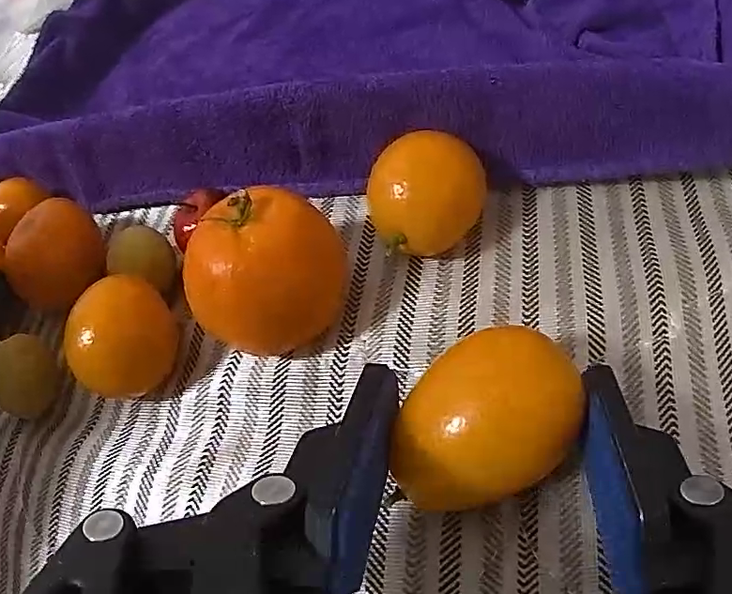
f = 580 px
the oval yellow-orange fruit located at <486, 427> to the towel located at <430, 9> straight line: 20 cm.
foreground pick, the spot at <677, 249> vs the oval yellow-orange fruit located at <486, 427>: The oval yellow-orange fruit located at <486, 427>.
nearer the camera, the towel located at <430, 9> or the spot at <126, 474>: The spot at <126, 474>.
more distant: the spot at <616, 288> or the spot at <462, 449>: The spot at <616, 288>.
